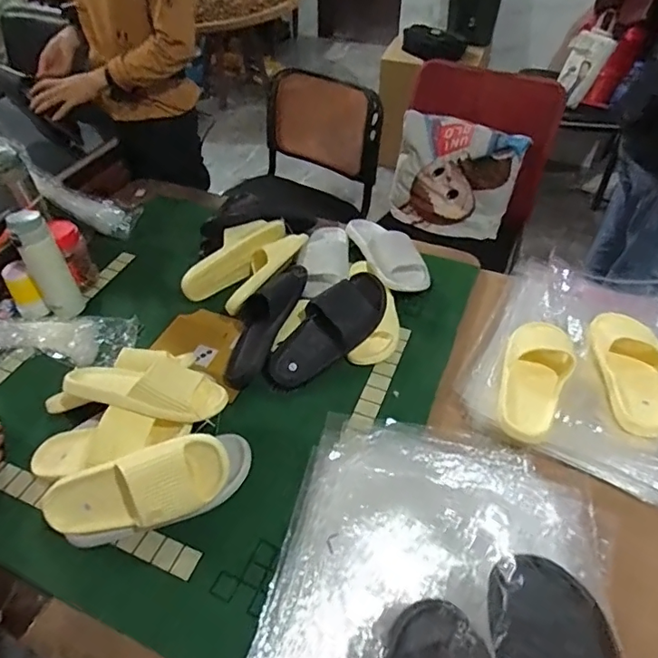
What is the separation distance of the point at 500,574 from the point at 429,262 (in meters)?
0.676

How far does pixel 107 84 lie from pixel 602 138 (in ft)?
6.504

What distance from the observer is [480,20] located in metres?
2.051

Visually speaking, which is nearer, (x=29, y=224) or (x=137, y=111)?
(x=29, y=224)

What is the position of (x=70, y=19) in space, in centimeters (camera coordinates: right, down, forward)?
(-61.2, -73.2, 120.3)

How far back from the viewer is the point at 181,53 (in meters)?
1.144

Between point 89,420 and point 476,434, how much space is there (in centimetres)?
61.6

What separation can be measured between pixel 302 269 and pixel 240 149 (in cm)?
188.6

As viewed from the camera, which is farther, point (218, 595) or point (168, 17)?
point (168, 17)

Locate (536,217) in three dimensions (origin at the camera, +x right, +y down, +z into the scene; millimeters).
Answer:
(916, -495, 2248)

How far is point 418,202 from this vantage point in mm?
1510

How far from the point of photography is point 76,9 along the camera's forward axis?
1178 mm

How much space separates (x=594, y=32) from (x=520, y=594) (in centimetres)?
196.8

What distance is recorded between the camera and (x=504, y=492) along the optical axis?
27.33 inches

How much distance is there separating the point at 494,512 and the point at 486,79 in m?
1.189

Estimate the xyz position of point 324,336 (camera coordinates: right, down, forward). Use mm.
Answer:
(-7, 13, 886)

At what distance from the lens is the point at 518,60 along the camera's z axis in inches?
82.28

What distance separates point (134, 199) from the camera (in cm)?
127.7

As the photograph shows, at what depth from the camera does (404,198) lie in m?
1.512

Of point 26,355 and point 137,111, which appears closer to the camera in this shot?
point 26,355

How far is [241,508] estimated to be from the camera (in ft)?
2.392

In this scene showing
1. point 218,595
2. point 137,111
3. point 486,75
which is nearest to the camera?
point 218,595

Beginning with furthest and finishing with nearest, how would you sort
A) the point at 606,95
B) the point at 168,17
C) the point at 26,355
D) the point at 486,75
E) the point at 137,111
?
1. the point at 606,95
2. the point at 486,75
3. the point at 137,111
4. the point at 168,17
5. the point at 26,355
